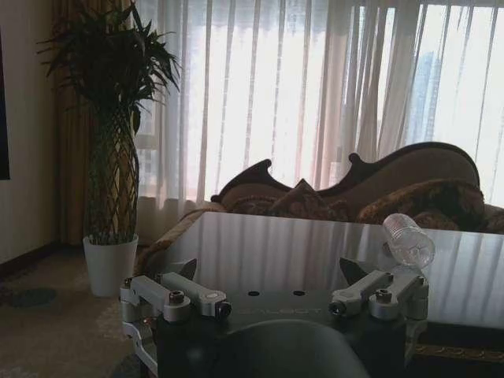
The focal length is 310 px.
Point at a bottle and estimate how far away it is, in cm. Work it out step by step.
Location: (410, 244)
Opposite edges: (392, 255), (420, 228)
Size in the image = √((420 − 392)² + (255 − 228)²) = 39 px
Real size ≈ 6.3 cm
Distance from the camera = focal length × real size / size in the image = 310 × 6.3 / 39 = 50.1 cm
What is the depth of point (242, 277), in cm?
43.0
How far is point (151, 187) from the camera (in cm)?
274.9
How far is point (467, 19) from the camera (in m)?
2.45
